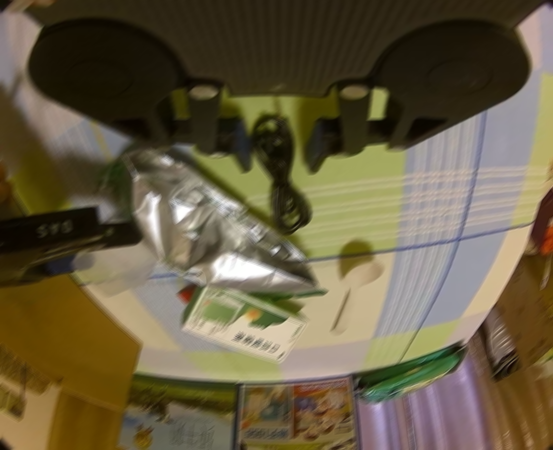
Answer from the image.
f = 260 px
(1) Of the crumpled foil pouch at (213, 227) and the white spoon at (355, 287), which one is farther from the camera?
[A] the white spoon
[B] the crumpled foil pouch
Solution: [A]
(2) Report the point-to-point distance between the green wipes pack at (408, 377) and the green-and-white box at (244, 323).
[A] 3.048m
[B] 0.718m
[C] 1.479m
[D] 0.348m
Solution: [D]
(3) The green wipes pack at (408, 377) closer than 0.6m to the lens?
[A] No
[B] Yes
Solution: [B]
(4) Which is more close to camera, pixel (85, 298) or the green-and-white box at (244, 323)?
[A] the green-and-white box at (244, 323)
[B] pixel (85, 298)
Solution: [A]
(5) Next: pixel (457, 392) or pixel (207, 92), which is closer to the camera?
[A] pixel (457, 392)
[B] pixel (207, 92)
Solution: [B]
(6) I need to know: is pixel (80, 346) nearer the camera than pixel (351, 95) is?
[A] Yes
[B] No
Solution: [B]
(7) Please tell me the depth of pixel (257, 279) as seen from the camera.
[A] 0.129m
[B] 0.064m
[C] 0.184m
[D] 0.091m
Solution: [C]
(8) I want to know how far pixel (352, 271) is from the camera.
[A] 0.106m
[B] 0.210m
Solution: [B]
